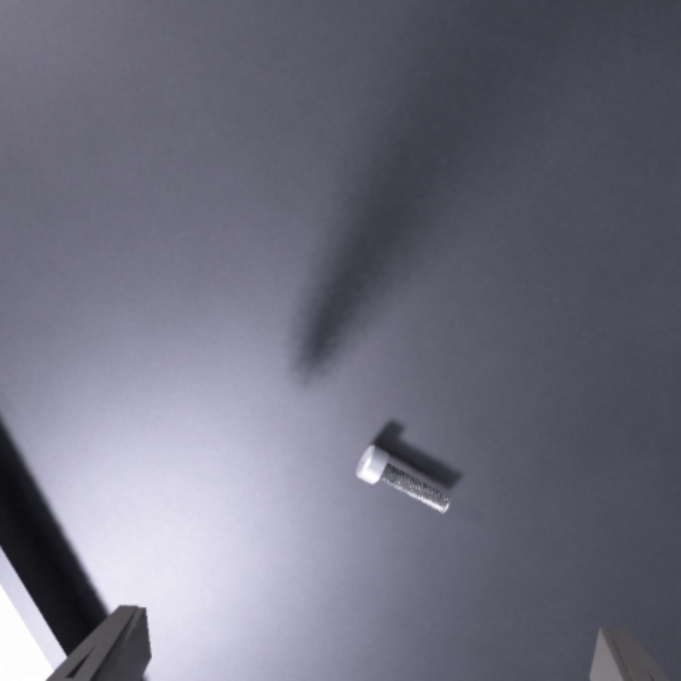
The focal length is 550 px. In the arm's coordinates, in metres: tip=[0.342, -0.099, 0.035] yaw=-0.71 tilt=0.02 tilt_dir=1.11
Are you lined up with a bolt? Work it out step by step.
Bolt: at (397, 477)
Going straight down, the gripper lands at: (378, 507)
Offset right in the picture: about 0.005 m
Offset up in the picture: about 0.014 m
Picture right, in the arm's axes = (cos(yaw), sin(yaw)) = (cos(-0.71), sin(-0.71)) = (0.758, -0.652)
Picture up, in the arm's axes = (-sin(yaw), cos(yaw)) = (0.652, 0.758)
Move = offset right * picture right + offset up * picture up = 0.005 * (0.758, -0.652) + 0.014 * (0.652, 0.758) = (0.013, 0.007) m
Target = tip + move = (0.342, -0.099) + (0.013, 0.007) = (0.355, -0.092) m
Distance to move = sqrt(0.013^2 + 0.007^2) = 0.015 m
Lined up (within 0.02 m)? 0.015 < 0.02, so yes
